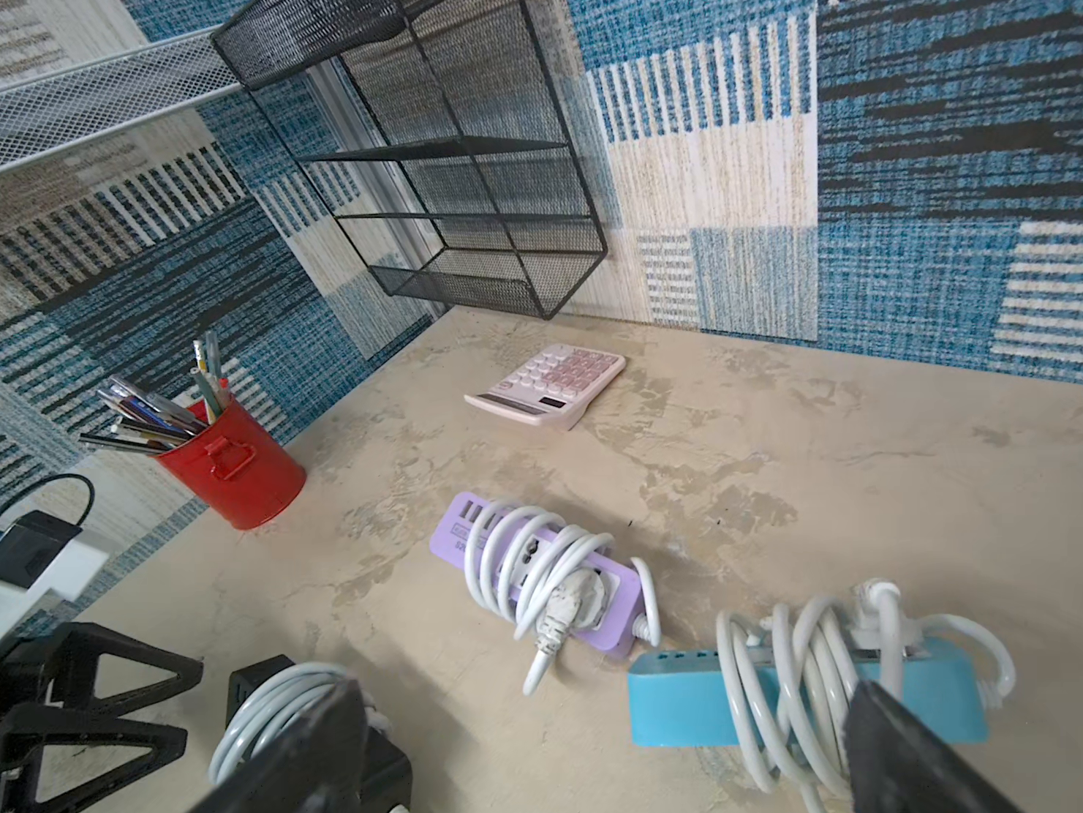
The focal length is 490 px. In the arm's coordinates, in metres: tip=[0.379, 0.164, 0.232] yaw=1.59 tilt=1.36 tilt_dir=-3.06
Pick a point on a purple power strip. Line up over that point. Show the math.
Purple power strip: pixel (613, 635)
Where the gripper would land: below the picture
Error right in the picture ~ -0.051 m
Error up in the picture ~ 0.120 m
Picture right, in the arm's axes = (cos(yaw), sin(yaw)) = (cos(1.59), sin(1.59)) = (-0.019, 1.000)
Picture up, in the arm's axes = (-sin(yaw), cos(yaw)) = (-1.000, -0.019)
Move = error right * picture right + error up * picture up = -0.051 * (-0.019, 1.000) + 0.120 * (-1.000, -0.019) = (-0.119, -0.053) m
New position = tip + move = (0.379, 0.164) + (-0.119, -0.053) = (0.260, 0.111) m
Distance to move = sqrt((-0.119)**2 + (-0.053)**2) = 0.130 m
Lined up to begin with (within 0.02 m)? 0.130 >= 0.02, so no
